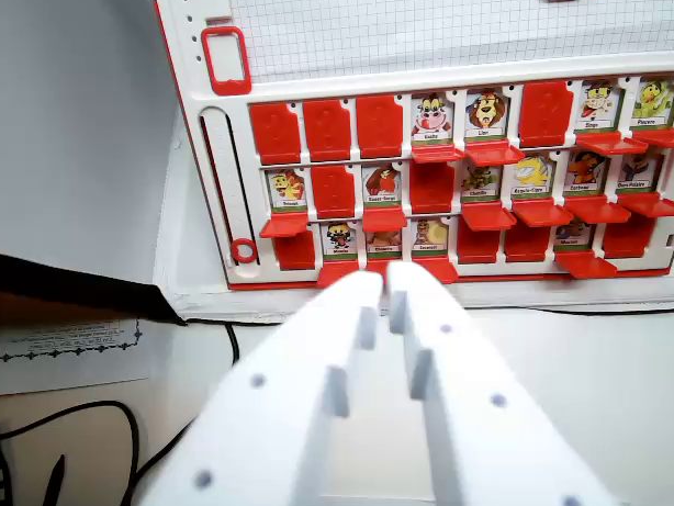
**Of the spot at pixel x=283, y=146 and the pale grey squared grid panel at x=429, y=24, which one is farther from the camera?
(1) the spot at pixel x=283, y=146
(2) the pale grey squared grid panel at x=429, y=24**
(1) the spot at pixel x=283, y=146

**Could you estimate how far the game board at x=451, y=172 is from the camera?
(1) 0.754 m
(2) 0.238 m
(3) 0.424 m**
(2) 0.238 m

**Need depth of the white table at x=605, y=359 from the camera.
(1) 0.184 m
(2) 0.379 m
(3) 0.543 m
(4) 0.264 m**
(4) 0.264 m

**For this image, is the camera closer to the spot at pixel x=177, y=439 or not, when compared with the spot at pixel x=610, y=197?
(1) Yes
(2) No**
(2) No

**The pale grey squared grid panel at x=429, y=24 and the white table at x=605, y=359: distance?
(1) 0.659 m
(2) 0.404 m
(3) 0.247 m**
(3) 0.247 m

